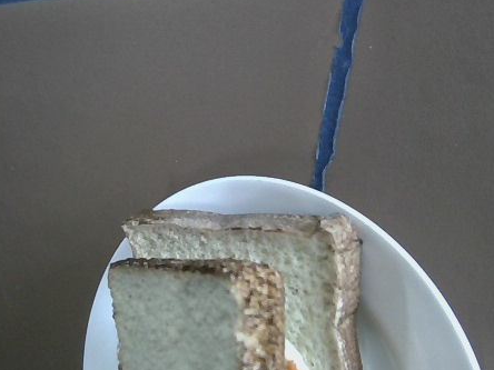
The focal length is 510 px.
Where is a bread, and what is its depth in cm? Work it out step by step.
Pixel: (198, 323)
Edges: (119, 362), (284, 362)
Span in pixels = 284 - 119 = 165 px
True span ~ 5.4 cm
Distance from the camera = focal length * true span / span in pixels = 510 * 5.4 / 165 = 16.7 cm
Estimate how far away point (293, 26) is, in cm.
25.3
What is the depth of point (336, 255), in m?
0.179
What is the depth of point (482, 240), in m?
0.194
